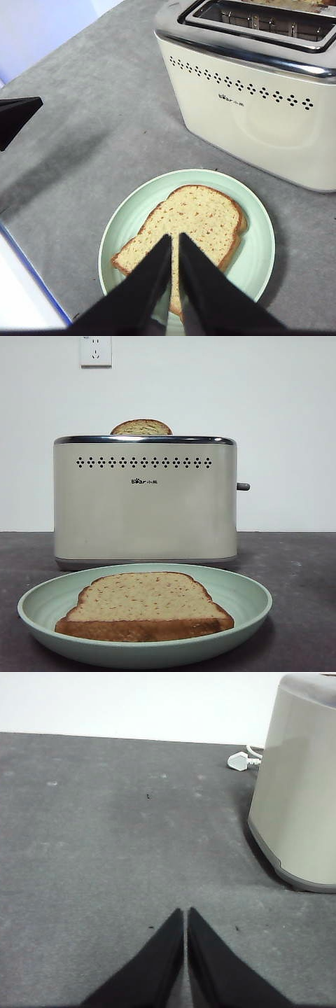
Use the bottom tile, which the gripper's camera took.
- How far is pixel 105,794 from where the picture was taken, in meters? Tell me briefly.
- In this image, the depth of pixel 105,794 is roughly 0.47 meters.
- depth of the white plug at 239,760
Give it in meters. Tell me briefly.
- The camera sees the white plug at 239,760 at a depth of 0.59 meters.
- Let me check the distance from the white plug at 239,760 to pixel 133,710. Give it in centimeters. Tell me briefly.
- The white plug at 239,760 and pixel 133,710 are 26 centimeters apart.
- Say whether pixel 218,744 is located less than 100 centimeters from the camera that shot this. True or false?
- True
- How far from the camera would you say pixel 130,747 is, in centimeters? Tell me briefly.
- In camera coordinates, pixel 130,747 has a depth of 66 centimeters.
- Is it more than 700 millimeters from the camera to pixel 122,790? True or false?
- False
